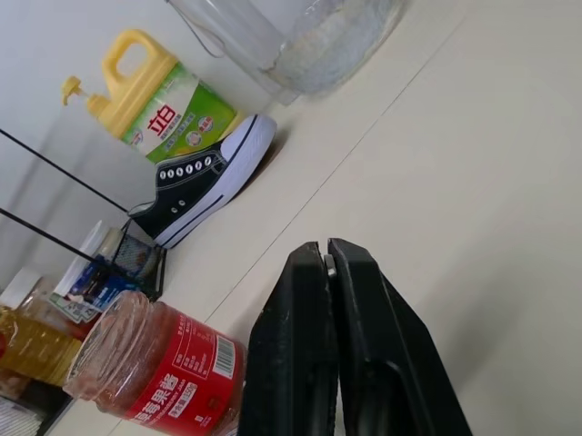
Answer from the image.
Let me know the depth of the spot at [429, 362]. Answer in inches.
2.4 in

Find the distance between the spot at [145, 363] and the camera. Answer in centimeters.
17.0 cm

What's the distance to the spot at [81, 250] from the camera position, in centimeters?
50.9 cm

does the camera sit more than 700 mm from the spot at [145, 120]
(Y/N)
N

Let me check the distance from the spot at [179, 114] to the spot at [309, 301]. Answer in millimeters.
489 mm

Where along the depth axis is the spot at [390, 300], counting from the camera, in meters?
0.072 m

